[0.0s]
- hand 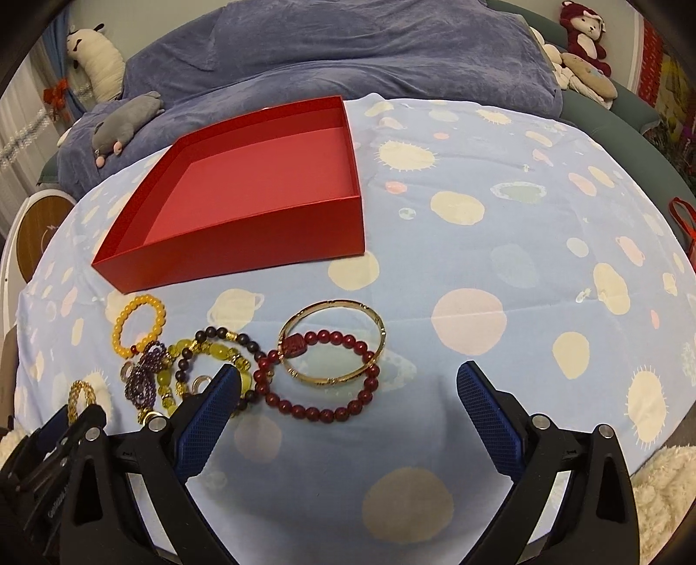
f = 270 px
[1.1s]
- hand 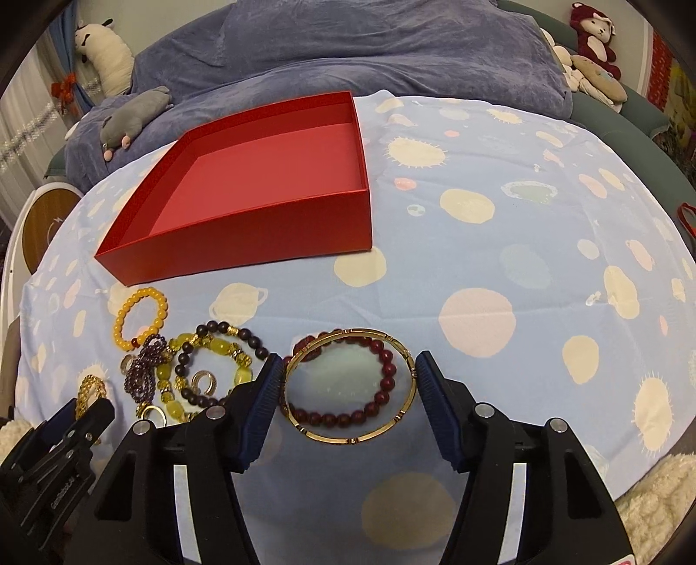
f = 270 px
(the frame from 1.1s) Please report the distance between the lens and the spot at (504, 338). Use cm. Approximately 13.8cm
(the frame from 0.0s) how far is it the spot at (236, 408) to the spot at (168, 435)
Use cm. Approximately 7.7cm
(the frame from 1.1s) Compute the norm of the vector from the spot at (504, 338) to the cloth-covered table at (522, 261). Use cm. Approximately 6.5cm
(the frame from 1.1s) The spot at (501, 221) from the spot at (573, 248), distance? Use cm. Approximately 7.1cm
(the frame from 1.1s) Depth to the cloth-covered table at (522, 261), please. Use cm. Approximately 16.4cm
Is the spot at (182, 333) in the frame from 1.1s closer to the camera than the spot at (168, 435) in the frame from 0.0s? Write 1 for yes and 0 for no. 0
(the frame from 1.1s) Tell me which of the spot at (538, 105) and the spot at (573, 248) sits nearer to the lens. The spot at (573, 248)
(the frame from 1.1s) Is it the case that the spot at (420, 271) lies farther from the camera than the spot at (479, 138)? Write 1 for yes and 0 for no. 0
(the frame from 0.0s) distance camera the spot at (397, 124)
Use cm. Approximately 30.0cm
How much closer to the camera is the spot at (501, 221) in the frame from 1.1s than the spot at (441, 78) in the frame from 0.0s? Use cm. 47.4cm
